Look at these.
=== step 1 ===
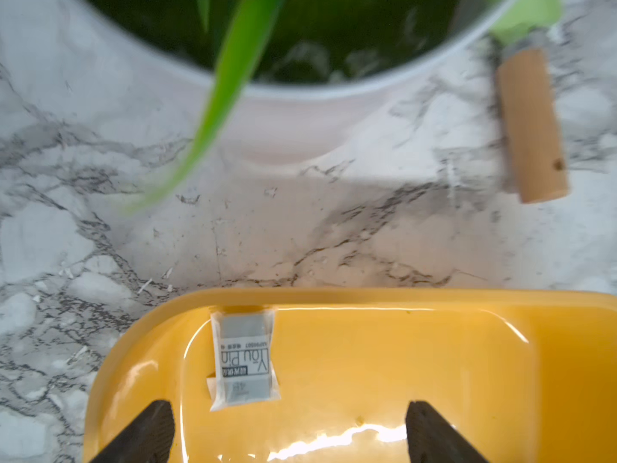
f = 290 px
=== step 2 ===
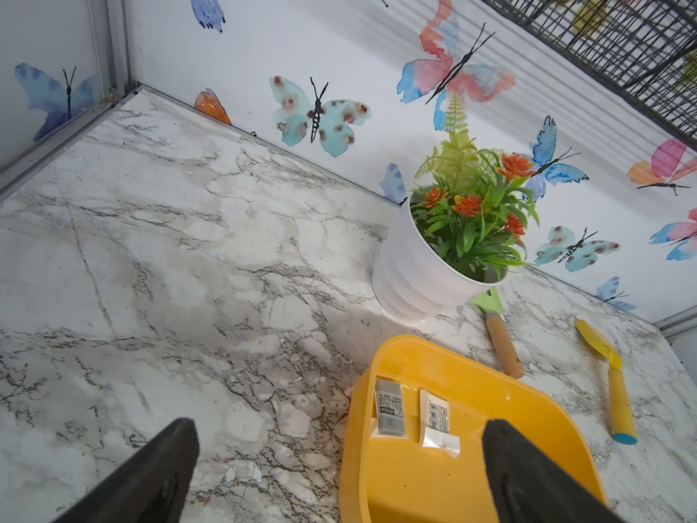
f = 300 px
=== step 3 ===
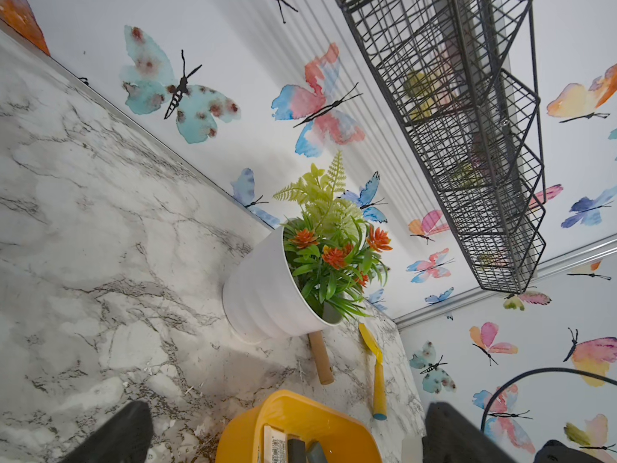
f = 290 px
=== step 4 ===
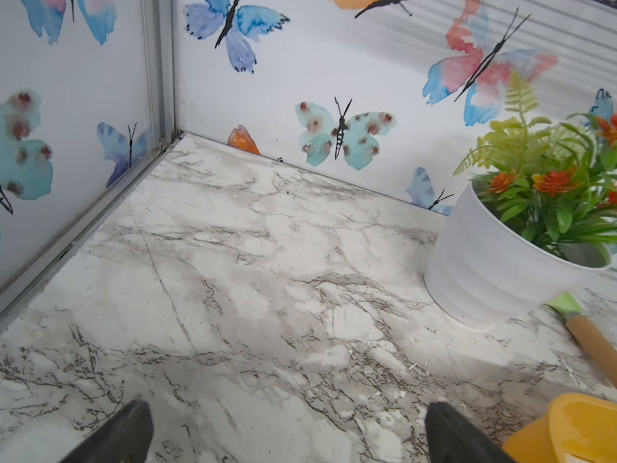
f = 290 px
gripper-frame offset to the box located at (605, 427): Right by 24.7cm, down by 12.6cm, forward by 7.7cm
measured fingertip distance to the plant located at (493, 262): 25.1cm
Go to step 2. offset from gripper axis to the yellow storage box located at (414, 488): Right by 6.8cm, down by 20.0cm
